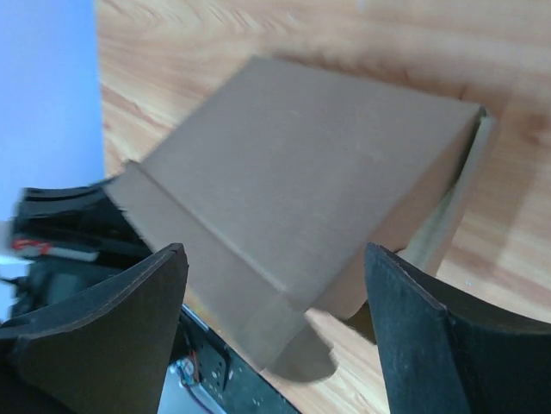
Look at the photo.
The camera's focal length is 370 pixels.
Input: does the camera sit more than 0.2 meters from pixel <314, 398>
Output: Yes
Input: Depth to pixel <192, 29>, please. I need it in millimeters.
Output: ~381 millimeters
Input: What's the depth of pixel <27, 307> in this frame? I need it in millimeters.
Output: ~262 millimeters
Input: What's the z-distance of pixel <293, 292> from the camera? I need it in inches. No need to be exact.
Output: ~7 inches
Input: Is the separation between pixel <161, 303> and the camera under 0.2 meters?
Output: Yes
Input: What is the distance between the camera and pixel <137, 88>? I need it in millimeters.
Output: ~487 millimeters
